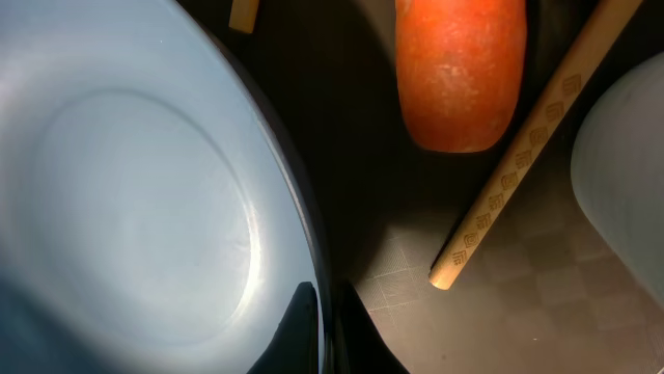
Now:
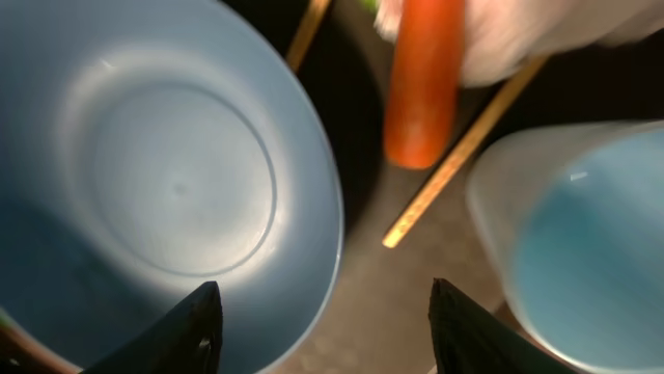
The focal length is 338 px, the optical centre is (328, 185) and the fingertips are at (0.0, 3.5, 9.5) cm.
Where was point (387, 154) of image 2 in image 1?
[411, 136]
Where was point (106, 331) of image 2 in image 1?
out of view
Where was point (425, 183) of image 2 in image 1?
[490, 178]
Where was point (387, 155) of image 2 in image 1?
[412, 137]
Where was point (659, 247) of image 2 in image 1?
out of view
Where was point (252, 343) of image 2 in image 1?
out of view
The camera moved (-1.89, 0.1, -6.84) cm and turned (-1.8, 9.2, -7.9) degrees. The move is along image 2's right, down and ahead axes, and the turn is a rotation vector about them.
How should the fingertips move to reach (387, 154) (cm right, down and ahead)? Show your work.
Match in image 1: (411, 136)
Lens distortion: small
Without the rotation = (411, 136) rotated by (1.8, -9.2, 7.9) degrees = (362, 135)
Shift in x = 362 - 387 = -25 px
Pixels from centre = 362 - 328 = 34 px
Depth = (focal length * move right - pixels from centre * move ahead) / shift = (338 * (-1.89) - 34 * (-6.84)) / (-25) = (-638.82 - (-232.56)) / (-25) = -406.26 / (-25) = 16.3 cm
Right of the camera = (x - centre x) * depth / focal length = (387 - 328) * 16.3 / 338 = 2.8 cm
Down from the camera = (y - centre y) * depth / focal length = (154 - 185) * 16.3 / 338 = -1.5 cm
Offset = (right, down, depth) - fingertips = (2.8, -1.5, 16.3) - (0.0, 3.5, 9.5) = (2.8, -5.0, 6.8) cm
Is that point where the fingertips would close? no
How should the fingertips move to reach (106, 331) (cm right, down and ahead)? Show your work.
Match in image 1: out of view, so can't triangulate
Depth ~ 19.0 cm
Right of the camera ~ -12.7 cm
Down from the camera ~ 8.4 cm
Offset = (right, down, depth) - fingertips = (-12.7, 8.4, 19.0) - (0.0, 3.5, 9.5) = (-12.7, 4.9, 9.5) cm
Is that point where the fingertips would close? no
